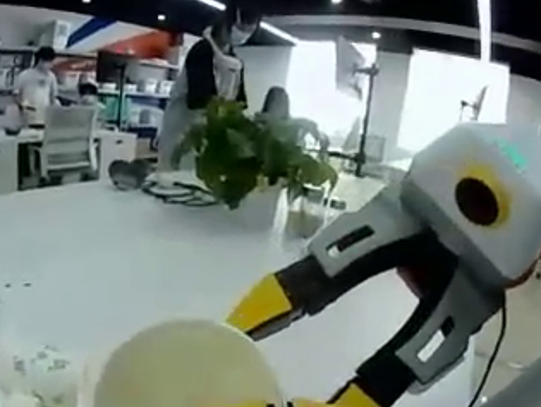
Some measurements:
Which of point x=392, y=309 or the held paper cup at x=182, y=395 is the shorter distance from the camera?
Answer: The held paper cup at x=182, y=395
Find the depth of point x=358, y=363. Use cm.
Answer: 41.4 centimeters
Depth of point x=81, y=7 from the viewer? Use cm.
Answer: 448.5 centimeters
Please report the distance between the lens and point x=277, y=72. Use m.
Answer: 6.189 meters
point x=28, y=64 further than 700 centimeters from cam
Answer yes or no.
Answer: No
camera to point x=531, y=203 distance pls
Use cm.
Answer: 11.9 centimeters
